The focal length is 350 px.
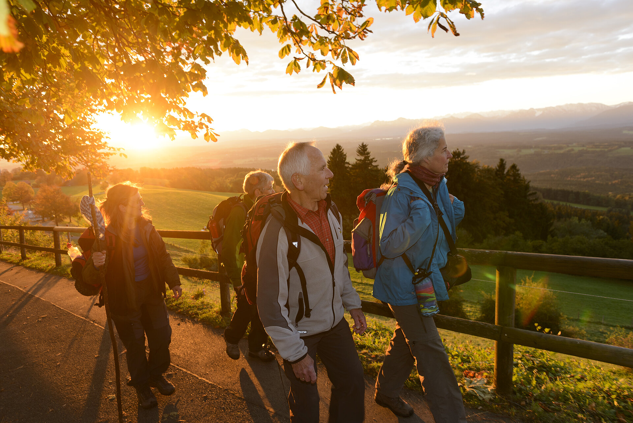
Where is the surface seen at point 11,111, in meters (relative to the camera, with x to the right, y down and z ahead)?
(-6.75, -2.22, 7.80)

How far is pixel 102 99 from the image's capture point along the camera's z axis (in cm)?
583

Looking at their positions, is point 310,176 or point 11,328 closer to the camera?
point 310,176

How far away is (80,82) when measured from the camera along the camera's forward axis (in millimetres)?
4633

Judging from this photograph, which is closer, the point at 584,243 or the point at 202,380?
the point at 202,380

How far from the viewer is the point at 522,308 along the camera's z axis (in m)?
17.0

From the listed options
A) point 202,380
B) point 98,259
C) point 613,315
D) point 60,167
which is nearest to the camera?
point 98,259

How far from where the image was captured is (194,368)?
372 centimetres

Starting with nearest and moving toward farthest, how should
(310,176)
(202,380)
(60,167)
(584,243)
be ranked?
1. (310,176)
2. (202,380)
3. (60,167)
4. (584,243)

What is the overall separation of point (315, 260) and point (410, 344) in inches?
40.7

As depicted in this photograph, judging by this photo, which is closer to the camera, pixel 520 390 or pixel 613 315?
pixel 520 390

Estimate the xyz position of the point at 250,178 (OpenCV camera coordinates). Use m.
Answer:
(-0.69, -0.34, 3.66)

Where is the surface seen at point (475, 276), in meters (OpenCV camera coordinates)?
(17.84, 7.26, 39.50)

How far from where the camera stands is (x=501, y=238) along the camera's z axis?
54.5 meters

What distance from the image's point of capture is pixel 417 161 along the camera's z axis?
251 cm

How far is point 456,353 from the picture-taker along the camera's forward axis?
3818mm

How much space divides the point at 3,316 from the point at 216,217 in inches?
176

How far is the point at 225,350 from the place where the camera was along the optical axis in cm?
414

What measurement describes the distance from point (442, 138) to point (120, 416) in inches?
131

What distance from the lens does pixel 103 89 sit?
174 inches

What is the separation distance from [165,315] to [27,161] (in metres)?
11.3

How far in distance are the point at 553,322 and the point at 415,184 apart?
18.9 meters

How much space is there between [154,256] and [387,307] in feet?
7.27
